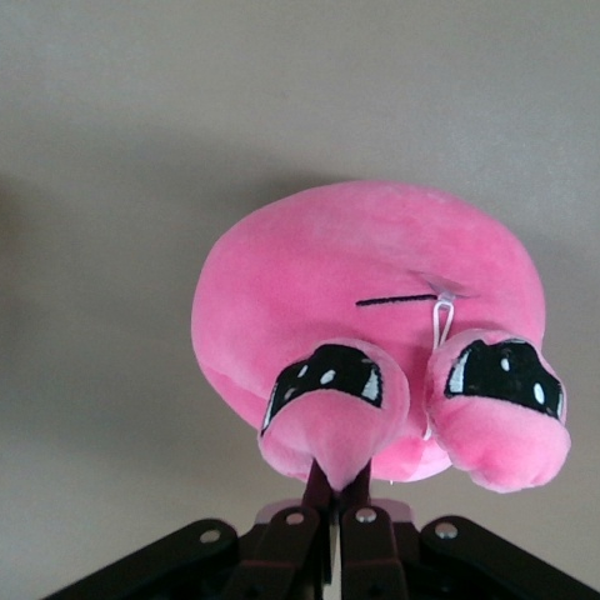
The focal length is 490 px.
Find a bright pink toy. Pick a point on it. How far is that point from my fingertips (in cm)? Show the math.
Where the fingertips would meet: at (342, 478), depth ≈ 16.4 cm
Bright pink toy: at (369, 311), depth ≈ 20.0 cm
Ahead = object depth - fingertip depth = 20.0 - 16.4 = 3.6 cm
Right of the fingertips ≈ 0.9 cm
Down from the fingertips ≈ -5.6 cm
Total distance = sqrt(ahead^2 + right^2 + down^2) = sqrt(3.6^2 + 0.9^2 + (-5.6)^2) = 6.7 cm
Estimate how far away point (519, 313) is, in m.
0.215
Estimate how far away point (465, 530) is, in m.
0.108
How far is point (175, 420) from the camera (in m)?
0.416
